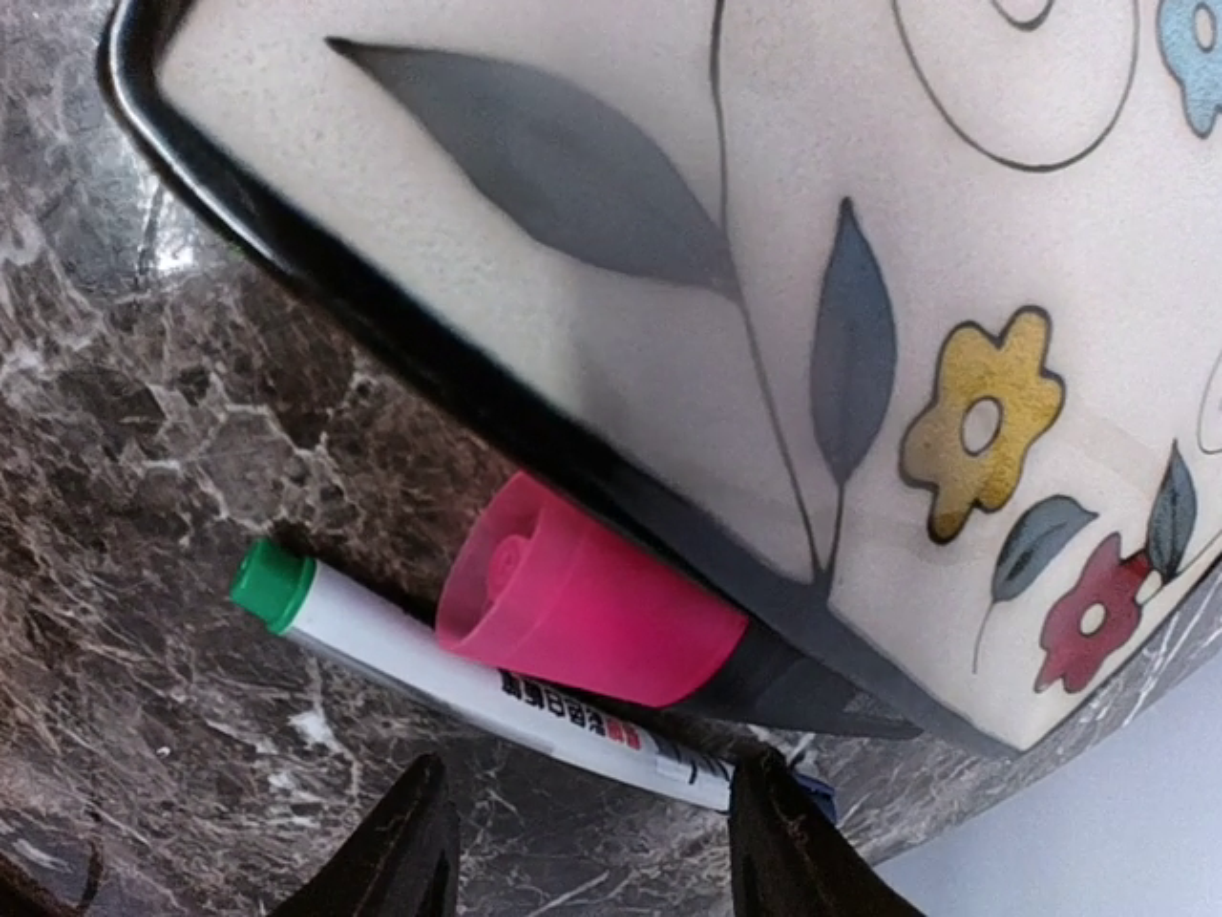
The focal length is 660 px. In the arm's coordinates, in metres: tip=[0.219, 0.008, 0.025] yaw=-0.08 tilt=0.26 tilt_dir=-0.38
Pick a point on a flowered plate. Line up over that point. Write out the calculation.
Flowered plate: at (829, 287)
Where the gripper would land: (589, 768)
Error right in the picture: about 0.025 m
Error up in the picture: about 0.075 m
Picture right, in the arm's axes = (cos(yaw), sin(yaw)) = (cos(-0.08), sin(-0.08)) = (0.997, -0.080)
Picture up, in the arm's axes = (-sin(yaw), cos(yaw)) = (0.080, 0.997)
Move = error right * picture right + error up * picture up = 0.025 * (0.997, -0.080) + 0.075 * (0.080, 0.997) = (0.031, 0.073) m
New position = tip + move = (0.219, 0.008) + (0.031, 0.073) = (0.250, 0.081) m
Length of the move = sqrt(0.031^2 + 0.073^2) = 0.079 m
Lined up before the move (within 0.02 m)? 0.079 >= 0.02, so no
